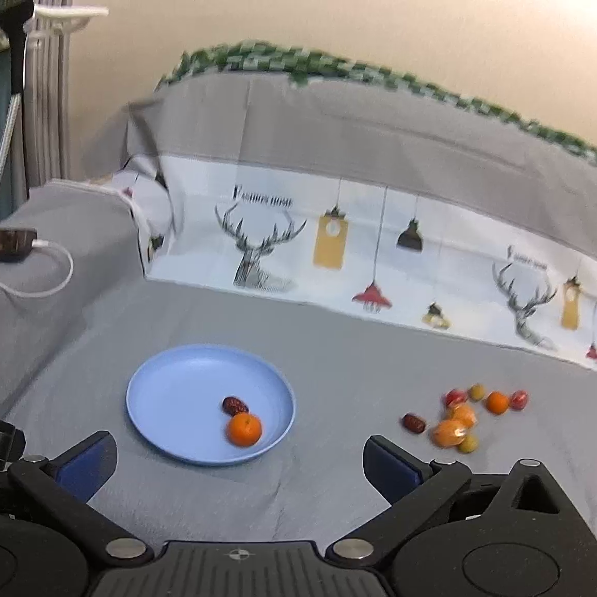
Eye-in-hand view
Operator: Compared with the blue plate at 176,394, is the orange at 245,427 the object that calls for a wider grip from the robot hand?
Robot: No.
Operator: If someone pokes the right side of the red fruit at 520,397 from the camera's perspective, does it slide farther or closer with respect to the orange at 245,427?
Robot: Closer.
Operator: In the camera's image, would moving the orange at 245,427 straight to the left head it toward the red fruit at 520,397?
Robot: No.
Operator: If told to leave out the narrower object, which of the blue plate at 176,394 or the orange at 245,427 would you keep?
Robot: The blue plate.
